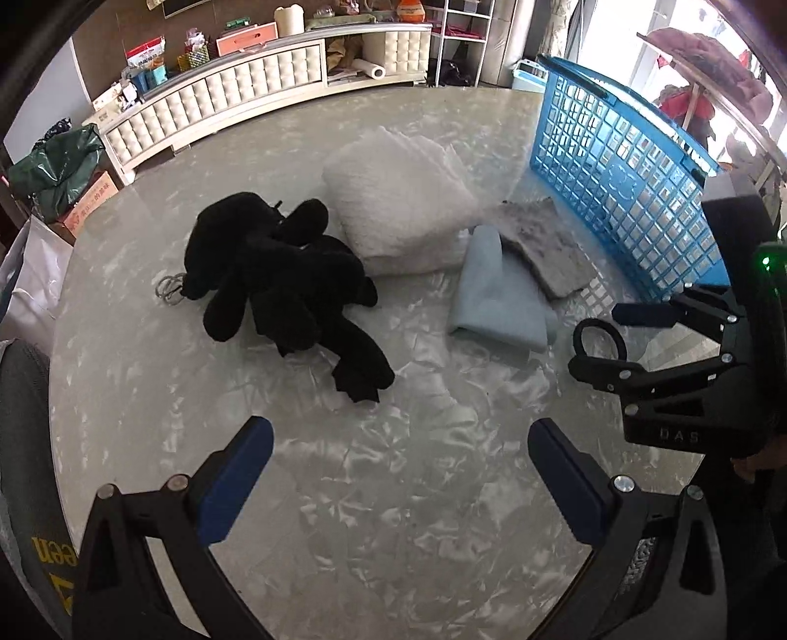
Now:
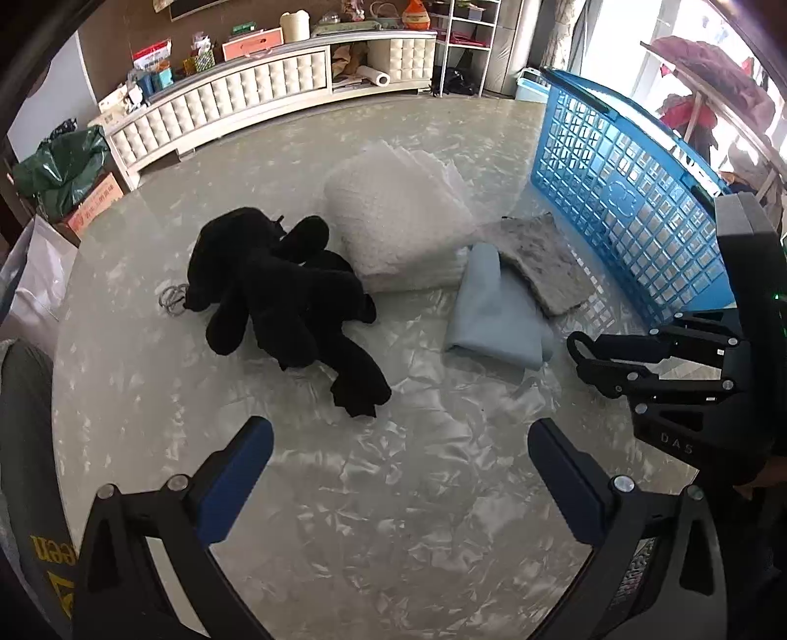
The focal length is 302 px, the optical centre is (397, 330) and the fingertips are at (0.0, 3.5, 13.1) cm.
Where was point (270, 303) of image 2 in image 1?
[269, 287]
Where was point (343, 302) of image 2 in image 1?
[343, 284]
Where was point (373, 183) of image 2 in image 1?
[372, 167]
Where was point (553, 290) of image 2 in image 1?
[555, 272]
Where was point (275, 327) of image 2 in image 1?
[274, 311]
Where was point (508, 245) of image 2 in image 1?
[509, 228]
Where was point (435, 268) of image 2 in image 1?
[437, 250]
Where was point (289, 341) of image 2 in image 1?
[289, 324]
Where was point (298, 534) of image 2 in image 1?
[301, 526]
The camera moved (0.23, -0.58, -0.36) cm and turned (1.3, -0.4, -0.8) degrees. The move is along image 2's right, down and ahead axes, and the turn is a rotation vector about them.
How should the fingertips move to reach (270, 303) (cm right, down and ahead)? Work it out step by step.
In image 1: (269, 287)
Lens distortion: too large to triangulate
Depth ≈ 14.4 cm
Right of the camera ≈ -6.5 cm
Down from the camera ≈ -1.4 cm
From the fingertips = (right, down, depth) − fingertips = (-6.5, -1.4, 14.4) − (0.0, 3.5, 13.1) = (-6.5, -4.9, 1.3) cm
Would the fingertips close on that exact spot? no
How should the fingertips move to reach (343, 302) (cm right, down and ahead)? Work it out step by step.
In image 1: (343, 284)
Lens distortion: small
With the camera's turn undone = (343, 284) rotated by (-1.3, 0.4, 0.8) degrees = (346, 290)
Disparity in y = 290 − 302 = -12 px
Pixels from centre = 290 − 330 = -40 px
Depth = (focal length × move down − pixels from centre × move ahead) ÷ disparity = (302 × (-0.58) − (-40) × (-0.36)) ÷ (-12) = (-175.16 − 14.4) ÷ (-12) = -189.56 ÷ (-12) = 15.8 cm
Right of the camera = (x − centre x) × depth ÷ focal length = (343 − 397) × 15.8 ÷ 302 = -2.8 cm
Down from the camera = (y − centre y) × depth ÷ focal length = (302 − 330) × 15.8 ÷ 302 = -1.5 cm
From the fingertips = (right, down, depth) − fingertips = (-2.8, -1.5, 15.8) − (0.0, 3.5, 13.1) = (-2.8, -5.0, 2.7) cm
Would the fingertips close on that exact spot? no
